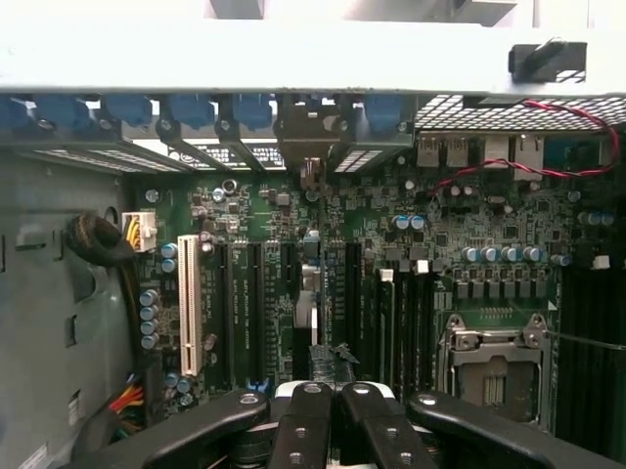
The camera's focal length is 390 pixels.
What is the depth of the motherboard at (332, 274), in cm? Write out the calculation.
Real size ≈ 27.3 cm
Edges: (140, 266), (560, 284)
Size in the image = √((560 − 140)² + (284 − 266)²) = 420 px
Distance = focal length × real size ÷ size in the image = 390 × 27.3 ÷ 420 = 25.4 cm
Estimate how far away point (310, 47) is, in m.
0.091
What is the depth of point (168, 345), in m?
0.246
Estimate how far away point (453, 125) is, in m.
0.201
